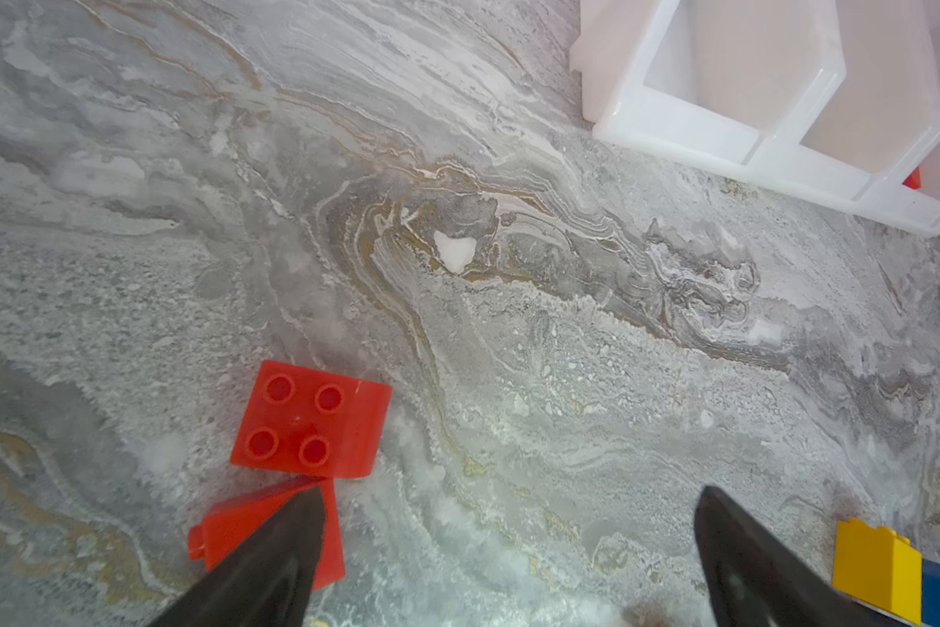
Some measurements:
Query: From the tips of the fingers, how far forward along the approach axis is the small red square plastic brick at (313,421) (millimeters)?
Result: The fingertips would draw even with the small red square plastic brick at (313,421) after a forward move of 47 mm.
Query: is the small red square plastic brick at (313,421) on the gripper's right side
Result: No
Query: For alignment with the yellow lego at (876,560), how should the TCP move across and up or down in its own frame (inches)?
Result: To center the yellow lego at (876,560) on the tool axis, the gripper moves 9.2 in right and 7.0 in down.
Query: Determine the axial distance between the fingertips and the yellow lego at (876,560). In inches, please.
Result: For the fingertips to be even with the yellow lego at (876,560), the arm must advance 3.6 in.
